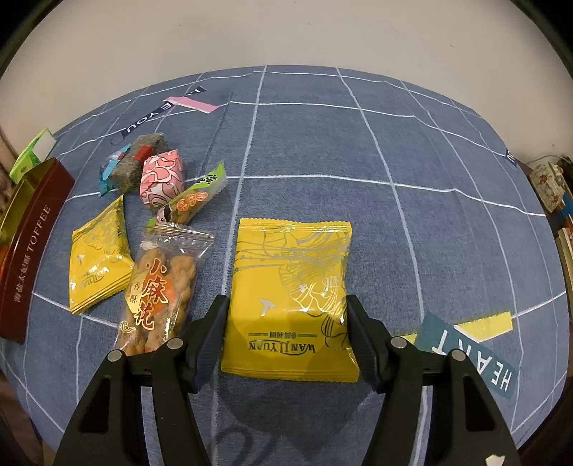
<question>A tally swapped the sizes of the two items. Which item, the green-and-orange candy at [193, 197] or the large yellow Wanliyuan packet at [290, 272], did it record as the large one?</question>
<answer>the green-and-orange candy</answer>
<question>If a text caption were centered exactly between the smaller yellow packet at [97, 265] and the green-and-orange candy at [193, 197], on which side of the caption would the smaller yellow packet at [97, 265] be: right or left?</question>
<answer>left</answer>
<question>Suppose wrapping paper unrolled sideways across the frame reached the dark bar first and the large yellow Wanliyuan packet at [290, 272] second. Which edge, left or right, did it start at?</question>
<answer>left</answer>
<question>If this image loads line by line from the bottom up, which of the smaller yellow packet at [97, 265] or the dark bar appears on screen first?</question>
<answer>the smaller yellow packet</answer>
<question>With the camera turning rightward, would whatever is at the centre of the current view leave the shot later or earlier than the smaller yellow packet at [97, 265]?</question>
<answer>later</answer>
<question>If you resized a life-size image of the green-and-orange candy at [193, 197] to match the actual dimensions of the large yellow Wanliyuan packet at [290, 272], would you be shrinking it?</question>
<answer>no</answer>
